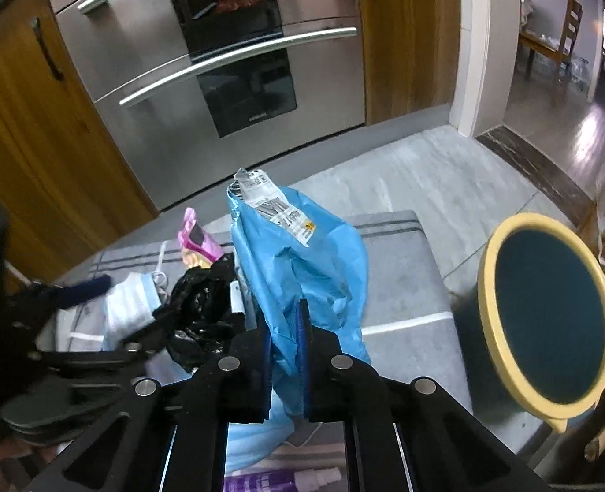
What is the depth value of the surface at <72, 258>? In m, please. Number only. 0.510
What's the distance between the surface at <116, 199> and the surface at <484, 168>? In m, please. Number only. 1.031
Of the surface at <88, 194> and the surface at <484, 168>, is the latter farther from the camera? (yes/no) yes
